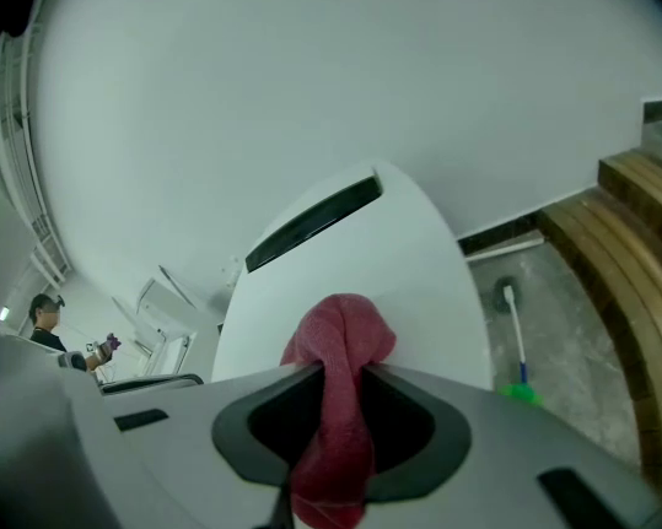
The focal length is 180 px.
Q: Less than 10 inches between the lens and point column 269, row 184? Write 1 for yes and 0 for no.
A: 0
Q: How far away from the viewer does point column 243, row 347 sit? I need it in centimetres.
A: 24.1 centimetres
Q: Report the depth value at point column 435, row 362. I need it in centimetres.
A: 10.6 centimetres
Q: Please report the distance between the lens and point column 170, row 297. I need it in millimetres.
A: 737 millimetres
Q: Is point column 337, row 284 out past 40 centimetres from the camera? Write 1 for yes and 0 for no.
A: 0
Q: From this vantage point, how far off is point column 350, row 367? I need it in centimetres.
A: 9.5 centimetres
